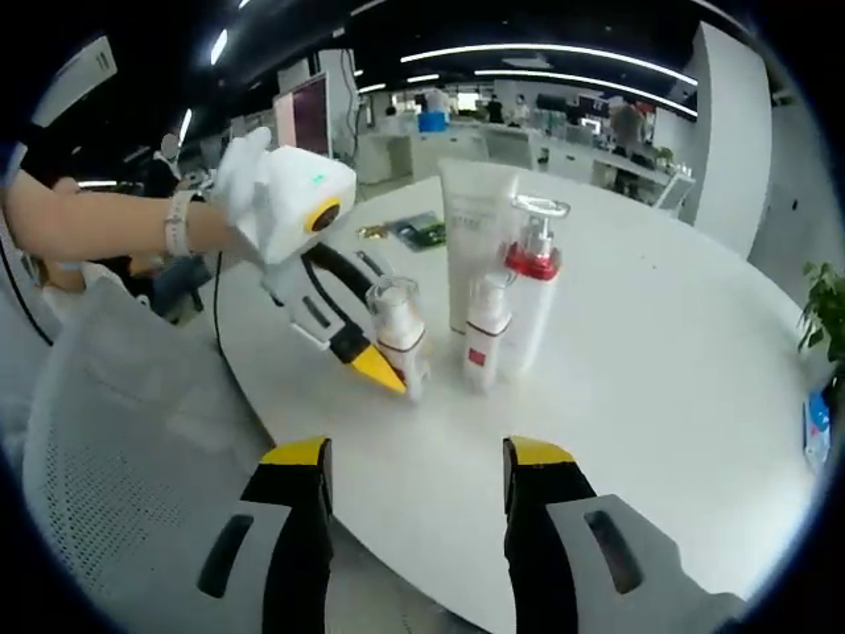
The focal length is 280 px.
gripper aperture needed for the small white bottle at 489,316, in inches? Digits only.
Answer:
1.1
